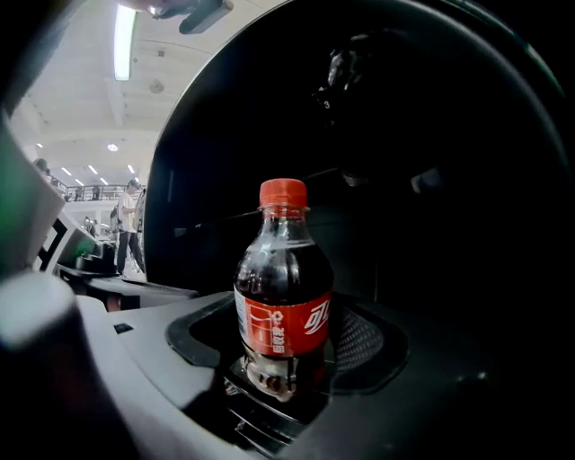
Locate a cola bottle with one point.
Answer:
(282,288)

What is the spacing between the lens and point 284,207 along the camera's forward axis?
0.258ft

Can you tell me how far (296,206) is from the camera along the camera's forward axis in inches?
3.13

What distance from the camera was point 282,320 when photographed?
62mm

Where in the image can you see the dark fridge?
[432, 162]

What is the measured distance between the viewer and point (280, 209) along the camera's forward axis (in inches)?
3.11
